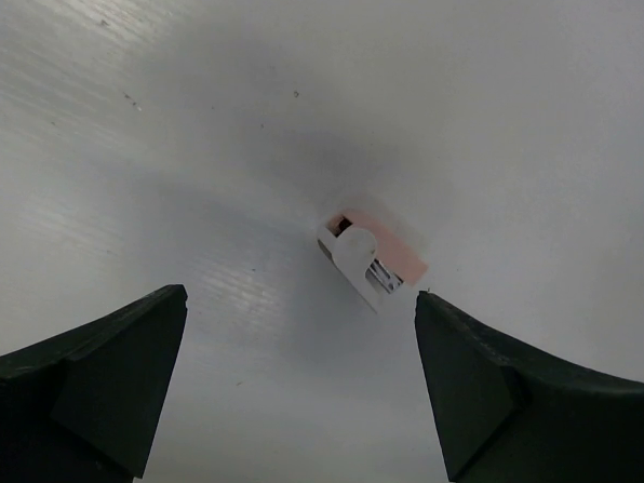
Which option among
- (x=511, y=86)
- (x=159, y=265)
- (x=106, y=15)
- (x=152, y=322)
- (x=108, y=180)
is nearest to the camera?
(x=152, y=322)

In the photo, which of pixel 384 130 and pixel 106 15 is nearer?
pixel 106 15

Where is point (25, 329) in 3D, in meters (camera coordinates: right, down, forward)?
(-0.155, 0.046, 0.215)

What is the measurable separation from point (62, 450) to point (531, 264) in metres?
0.31

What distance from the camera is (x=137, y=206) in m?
0.21

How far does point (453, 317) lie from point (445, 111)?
16.3 centimetres

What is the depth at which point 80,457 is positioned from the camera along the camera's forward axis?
0.273 feet

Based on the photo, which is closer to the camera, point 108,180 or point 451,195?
point 108,180

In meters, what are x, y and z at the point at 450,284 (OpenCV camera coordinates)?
(0.088, 0.030, 0.292)

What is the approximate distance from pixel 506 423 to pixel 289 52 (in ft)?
0.61

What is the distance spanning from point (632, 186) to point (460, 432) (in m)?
0.30

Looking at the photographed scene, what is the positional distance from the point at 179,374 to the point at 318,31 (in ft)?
0.68

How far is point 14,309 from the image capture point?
210 millimetres

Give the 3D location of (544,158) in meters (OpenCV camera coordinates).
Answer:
(0.144, -0.054, 0.277)

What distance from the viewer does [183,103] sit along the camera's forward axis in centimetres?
19.9

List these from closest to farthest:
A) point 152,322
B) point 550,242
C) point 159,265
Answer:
point 152,322, point 159,265, point 550,242

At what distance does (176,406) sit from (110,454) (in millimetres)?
180

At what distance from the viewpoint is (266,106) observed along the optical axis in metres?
0.21

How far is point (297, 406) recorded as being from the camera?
0.29 metres

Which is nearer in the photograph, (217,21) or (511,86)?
(217,21)

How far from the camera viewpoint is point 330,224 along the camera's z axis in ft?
0.80

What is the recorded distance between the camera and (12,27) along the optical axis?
170mm

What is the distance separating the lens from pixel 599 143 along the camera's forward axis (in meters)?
0.29
